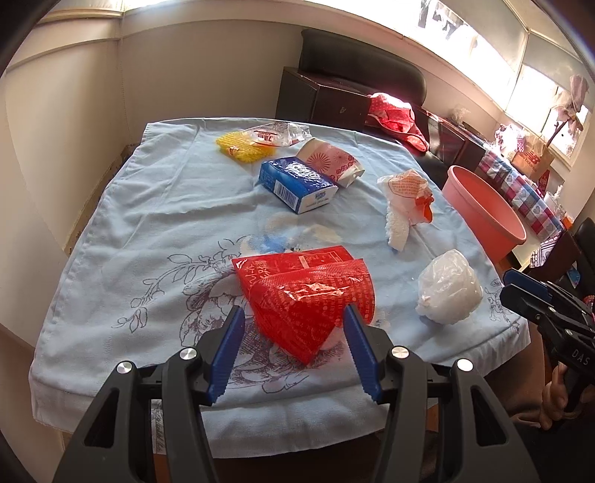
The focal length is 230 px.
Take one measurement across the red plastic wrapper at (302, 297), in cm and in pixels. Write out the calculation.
Actual span ≈ 7.7 cm
Edges: (254, 317), (368, 272)
Span in the image = √((368 - 254)² + (317 - 272)²) = 123 px
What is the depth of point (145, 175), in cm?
23.8
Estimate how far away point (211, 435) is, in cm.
8.9
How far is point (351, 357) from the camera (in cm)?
13.9
